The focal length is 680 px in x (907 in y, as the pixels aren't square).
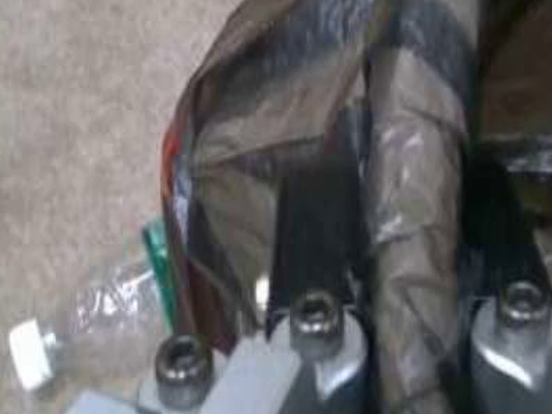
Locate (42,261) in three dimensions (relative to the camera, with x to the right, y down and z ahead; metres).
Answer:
(-0.169, 0.029, 0.523)

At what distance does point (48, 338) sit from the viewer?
459 millimetres

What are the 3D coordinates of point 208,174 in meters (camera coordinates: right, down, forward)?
(-0.019, -0.007, 0.203)

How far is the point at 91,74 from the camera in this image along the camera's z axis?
23.28 inches

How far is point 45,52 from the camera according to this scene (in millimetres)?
596

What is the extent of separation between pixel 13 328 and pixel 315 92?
0.39 metres

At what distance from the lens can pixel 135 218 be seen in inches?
21.32

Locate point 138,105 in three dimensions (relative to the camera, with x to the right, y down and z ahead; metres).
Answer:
(-0.112, -0.064, 0.582)

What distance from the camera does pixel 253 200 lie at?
19.0 centimetres

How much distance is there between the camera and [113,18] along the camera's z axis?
0.62 m

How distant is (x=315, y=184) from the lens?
0.13 meters

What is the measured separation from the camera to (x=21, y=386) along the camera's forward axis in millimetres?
484

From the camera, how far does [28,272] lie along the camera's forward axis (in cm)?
51.8
